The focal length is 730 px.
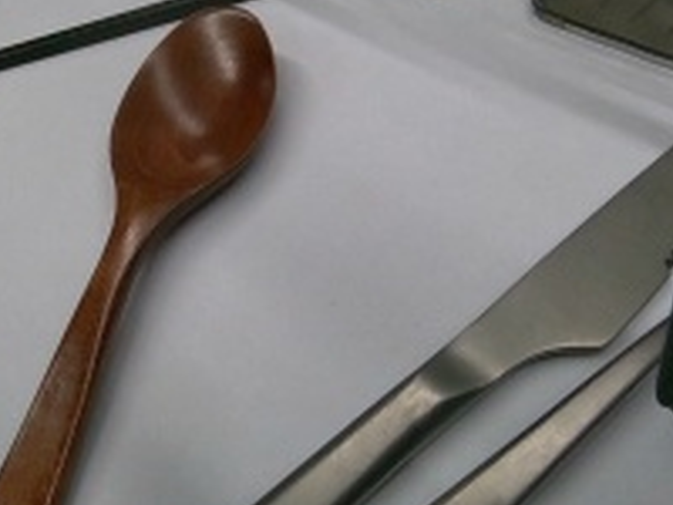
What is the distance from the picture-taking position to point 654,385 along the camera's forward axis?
14.6cm

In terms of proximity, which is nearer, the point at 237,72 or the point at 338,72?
the point at 237,72

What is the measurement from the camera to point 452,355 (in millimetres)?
150

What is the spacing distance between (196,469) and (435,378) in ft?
0.160

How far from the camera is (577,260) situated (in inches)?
6.42

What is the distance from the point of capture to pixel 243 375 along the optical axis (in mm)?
151

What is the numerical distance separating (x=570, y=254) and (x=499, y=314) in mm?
22

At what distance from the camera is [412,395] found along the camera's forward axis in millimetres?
145

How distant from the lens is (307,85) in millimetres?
204

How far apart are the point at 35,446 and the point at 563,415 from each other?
0.099 m

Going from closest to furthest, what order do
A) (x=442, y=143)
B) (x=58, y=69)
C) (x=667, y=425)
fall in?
(x=667, y=425)
(x=442, y=143)
(x=58, y=69)

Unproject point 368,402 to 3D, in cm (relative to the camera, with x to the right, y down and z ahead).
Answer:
(0.6, 2.9, 14.7)

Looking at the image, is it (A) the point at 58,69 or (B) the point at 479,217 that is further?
(A) the point at 58,69

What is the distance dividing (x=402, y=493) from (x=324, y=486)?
0.014 m

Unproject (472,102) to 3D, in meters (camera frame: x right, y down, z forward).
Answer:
(0.035, -0.040, 0.196)

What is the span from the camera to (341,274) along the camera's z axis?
0.166 metres

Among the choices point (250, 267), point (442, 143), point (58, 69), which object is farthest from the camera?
point (58, 69)

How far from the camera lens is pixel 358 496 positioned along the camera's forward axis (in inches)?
5.28

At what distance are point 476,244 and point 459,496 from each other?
0.058 metres

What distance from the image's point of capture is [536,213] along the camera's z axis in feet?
0.568

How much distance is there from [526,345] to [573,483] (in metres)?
0.027

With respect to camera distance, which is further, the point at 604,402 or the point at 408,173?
the point at 408,173

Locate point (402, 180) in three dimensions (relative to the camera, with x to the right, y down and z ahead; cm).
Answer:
(1.5, -1.8, 18.2)
